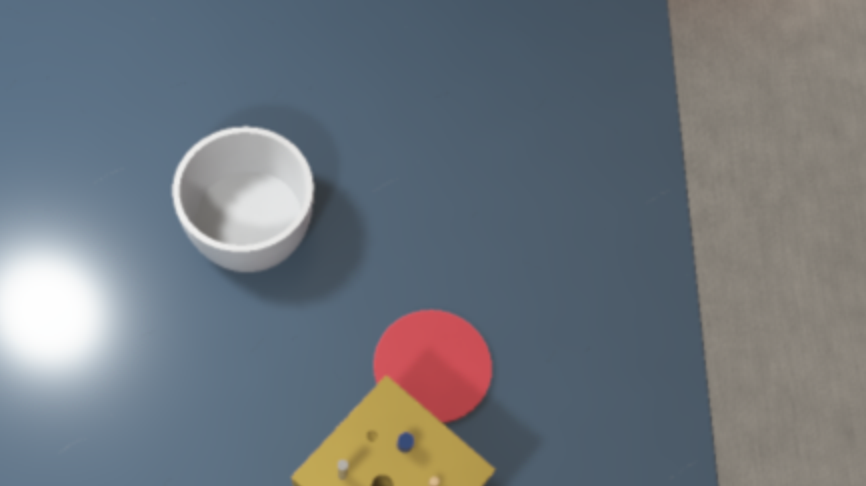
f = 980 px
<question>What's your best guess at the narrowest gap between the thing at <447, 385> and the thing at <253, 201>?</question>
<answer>3.6 inches.</answer>
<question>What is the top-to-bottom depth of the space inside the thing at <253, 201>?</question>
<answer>2.0 inches.</answer>
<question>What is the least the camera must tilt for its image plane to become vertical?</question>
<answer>65 degrees.</answer>
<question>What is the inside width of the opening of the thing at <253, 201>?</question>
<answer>3.7 inches.</answer>
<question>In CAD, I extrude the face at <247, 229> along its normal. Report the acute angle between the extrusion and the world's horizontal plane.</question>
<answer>90 degrees.</answer>
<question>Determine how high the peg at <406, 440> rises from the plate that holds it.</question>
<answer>0.5 inches.</answer>
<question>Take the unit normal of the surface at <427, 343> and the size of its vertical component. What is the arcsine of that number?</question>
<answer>90 degrees.</answer>
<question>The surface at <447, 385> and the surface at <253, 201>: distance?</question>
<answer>8.2 inches.</answer>
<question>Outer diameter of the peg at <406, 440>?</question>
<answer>0.4 inches.</answer>
